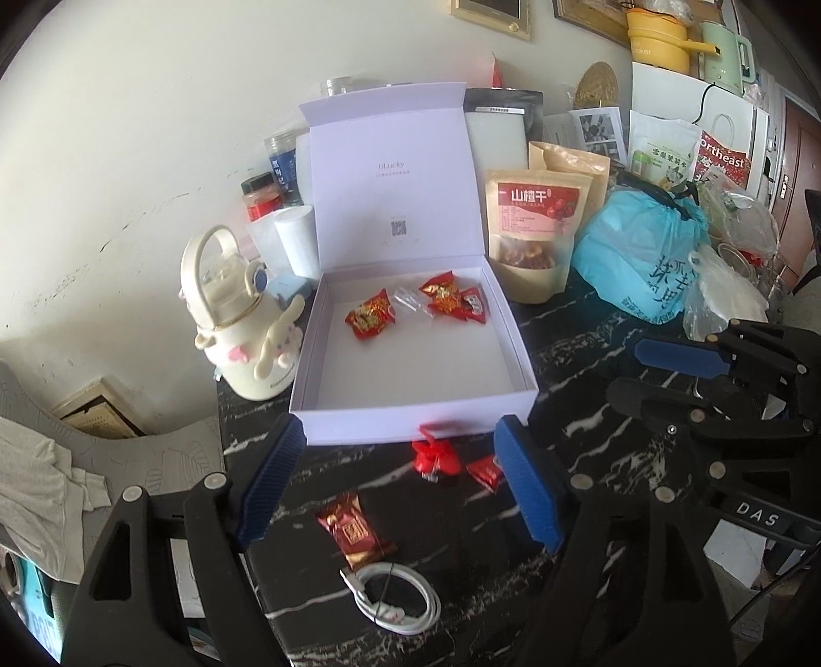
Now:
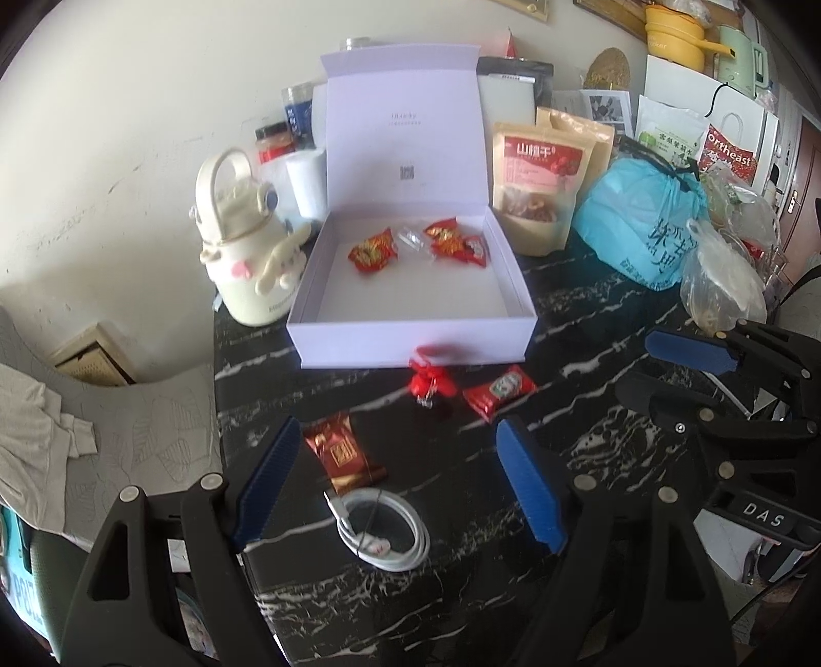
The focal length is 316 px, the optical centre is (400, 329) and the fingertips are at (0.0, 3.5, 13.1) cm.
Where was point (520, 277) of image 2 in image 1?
[519, 339]
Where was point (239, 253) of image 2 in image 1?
[233, 338]
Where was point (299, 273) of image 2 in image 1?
[297, 349]
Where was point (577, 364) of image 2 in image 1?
[581, 421]
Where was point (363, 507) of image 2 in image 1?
[377, 579]
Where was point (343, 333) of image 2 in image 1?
[346, 417]
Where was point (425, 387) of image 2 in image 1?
[429, 464]
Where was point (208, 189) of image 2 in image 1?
[193, 275]
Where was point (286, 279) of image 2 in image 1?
[284, 359]
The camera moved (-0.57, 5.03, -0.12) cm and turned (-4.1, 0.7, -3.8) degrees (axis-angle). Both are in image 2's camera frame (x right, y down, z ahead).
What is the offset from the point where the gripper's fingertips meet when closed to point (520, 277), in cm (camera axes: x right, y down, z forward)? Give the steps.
Match in image 1: (519, 339)
Lens distortion: too large to triangulate
Depth by eye ≈ 29.0 cm
Right of the camera ≈ 11.7 cm
Down from the camera ≈ -5.1 cm
From the fingertips = (right, down, depth) - fingertips = (11.7, -5.1, 29.0) - (0.0, 3.5, 13.1) = (11.7, -8.6, 15.9) cm
Between the fingers? no
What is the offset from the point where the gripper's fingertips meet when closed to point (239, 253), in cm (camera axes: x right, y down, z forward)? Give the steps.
Match in image 1: (233, 338)
Lens distortion: too large to triangulate
Depth by eye ≈ 26.2 cm
Right of the camera ≈ -15.0 cm
Down from the camera ≈ -7.1 cm
From the fingertips = (right, down, depth) - fingertips = (-15.0, -7.1, 26.2) - (0.0, 3.5, 13.1) = (-15.0, -10.6, 13.1) cm
Between the fingers? no
